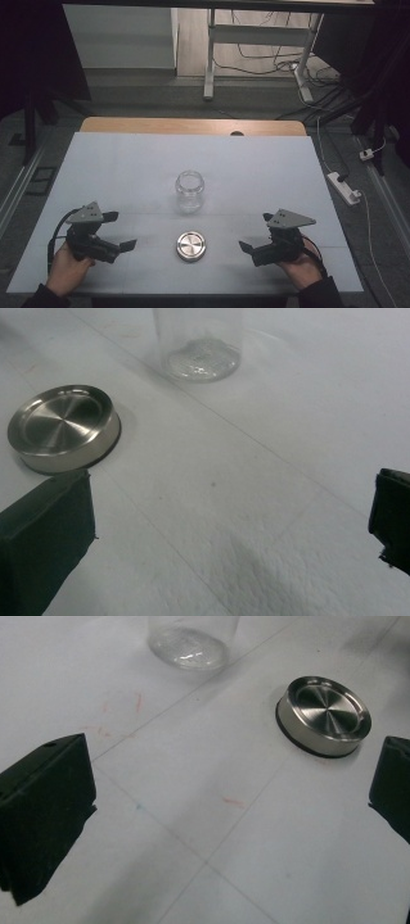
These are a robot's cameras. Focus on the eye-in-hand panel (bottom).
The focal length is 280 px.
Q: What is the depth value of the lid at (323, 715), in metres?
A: about 0.211 metres
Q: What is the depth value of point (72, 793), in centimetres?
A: about 7.7 centimetres
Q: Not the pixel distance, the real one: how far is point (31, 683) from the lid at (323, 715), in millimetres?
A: about 215 millimetres
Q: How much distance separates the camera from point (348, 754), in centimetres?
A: about 21.7 centimetres
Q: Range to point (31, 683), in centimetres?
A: about 20.0 centimetres
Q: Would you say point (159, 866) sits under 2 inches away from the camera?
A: no
